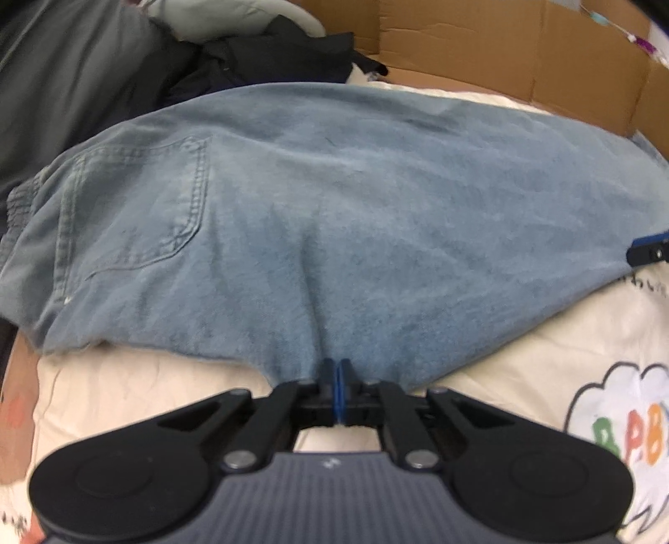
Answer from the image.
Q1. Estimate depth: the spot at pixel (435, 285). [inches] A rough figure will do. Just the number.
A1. 7

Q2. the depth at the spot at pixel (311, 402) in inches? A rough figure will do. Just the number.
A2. 4

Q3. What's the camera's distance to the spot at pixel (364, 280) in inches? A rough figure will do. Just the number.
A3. 7

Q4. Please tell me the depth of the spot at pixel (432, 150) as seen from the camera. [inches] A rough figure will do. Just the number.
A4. 9

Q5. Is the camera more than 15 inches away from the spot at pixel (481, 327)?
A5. no

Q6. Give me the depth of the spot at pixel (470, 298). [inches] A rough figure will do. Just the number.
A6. 7

